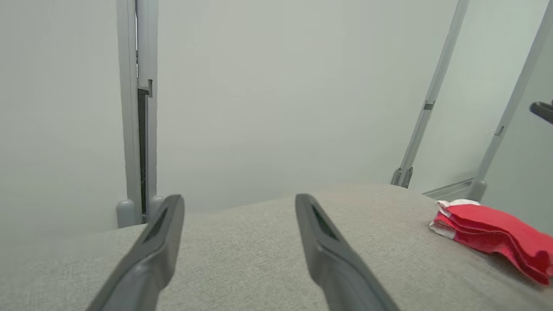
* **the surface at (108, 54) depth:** 48.5 cm
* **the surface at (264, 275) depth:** 26.7 cm
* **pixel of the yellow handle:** no yellow handle visible
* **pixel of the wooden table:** not in the image
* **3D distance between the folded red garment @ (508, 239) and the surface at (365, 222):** 16.4 cm
